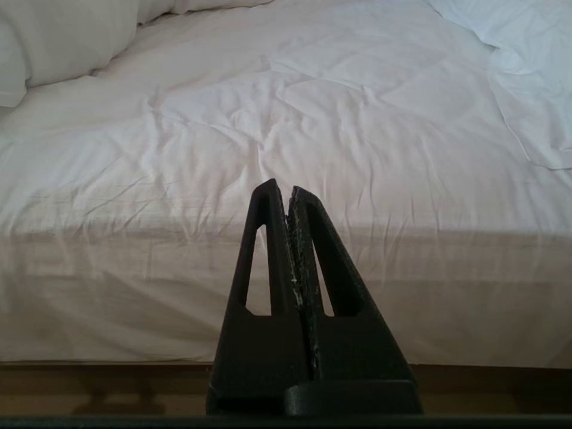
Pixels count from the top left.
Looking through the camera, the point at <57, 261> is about 39.8 centimetres away.
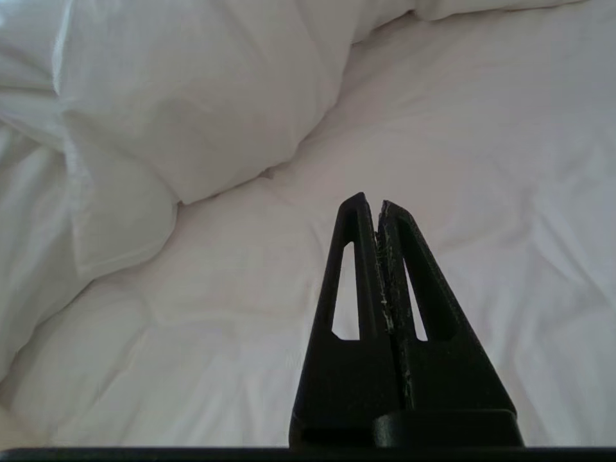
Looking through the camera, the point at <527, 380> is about 30.0 centimetres away.
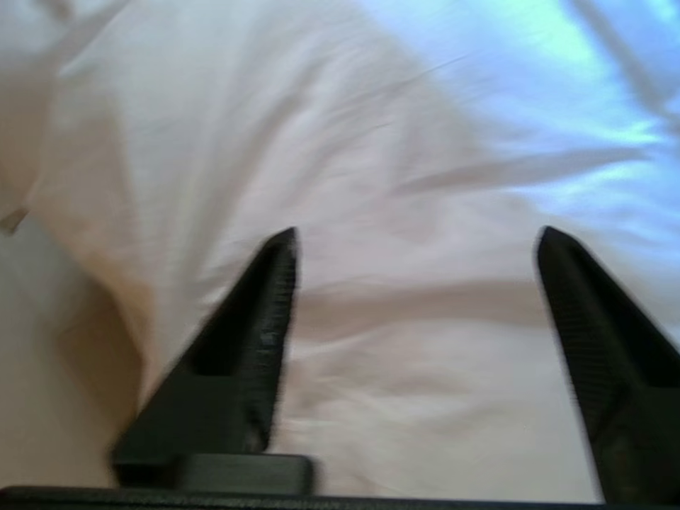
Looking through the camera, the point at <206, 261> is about 29.7 centimetres away.
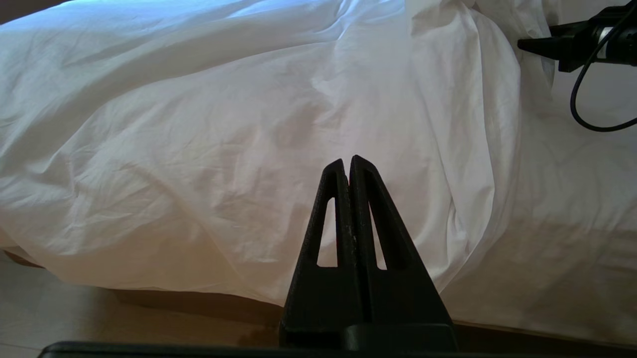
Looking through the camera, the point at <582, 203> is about 39.4 centimetres away.
